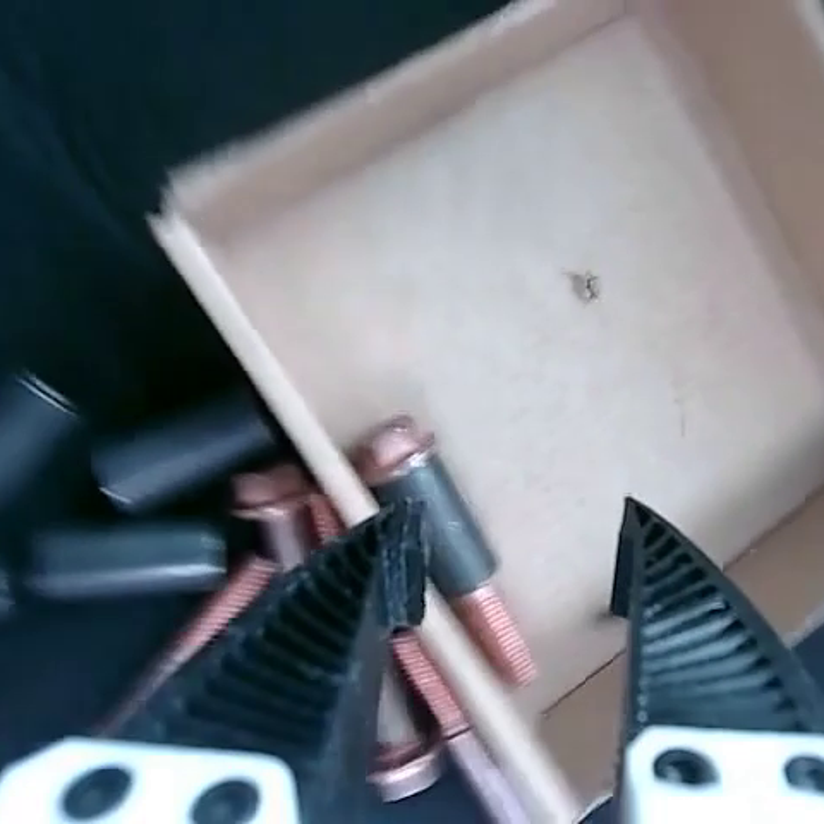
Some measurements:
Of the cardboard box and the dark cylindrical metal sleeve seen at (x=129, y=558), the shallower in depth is the dark cylindrical metal sleeve.
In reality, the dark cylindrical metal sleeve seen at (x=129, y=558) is 1.6 centimetres wide.
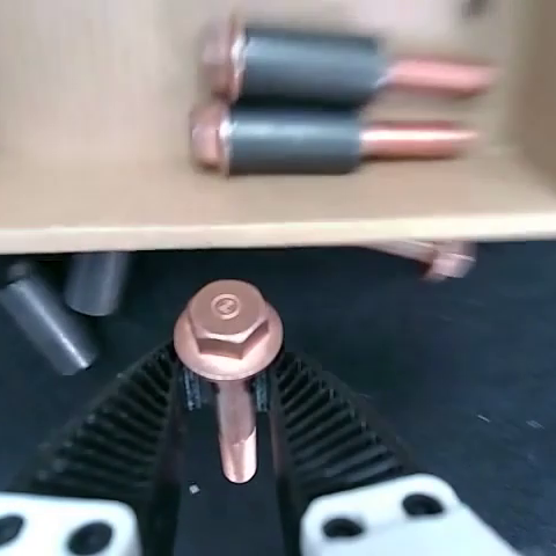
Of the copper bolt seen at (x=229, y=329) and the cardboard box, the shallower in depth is the copper bolt.
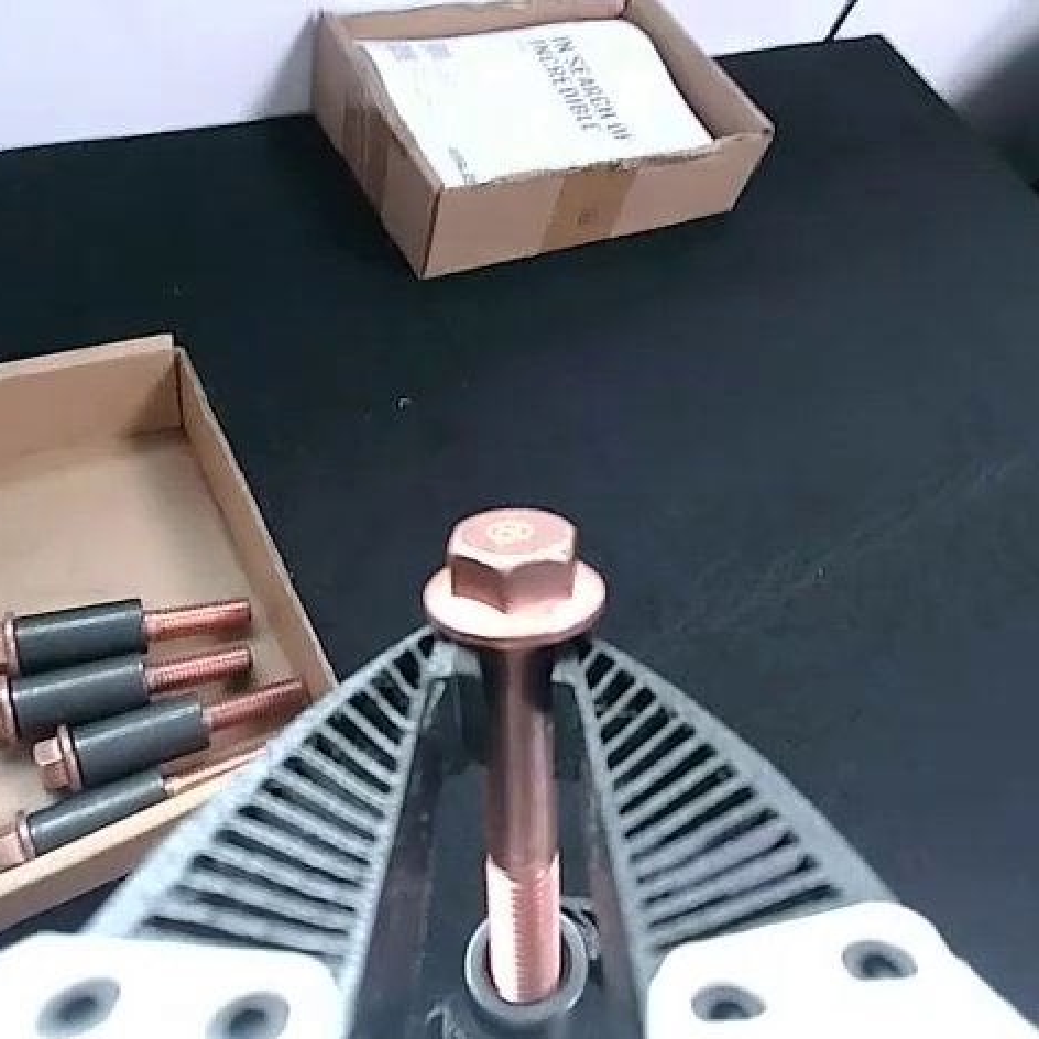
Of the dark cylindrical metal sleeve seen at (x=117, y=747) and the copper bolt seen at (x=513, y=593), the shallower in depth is the copper bolt.
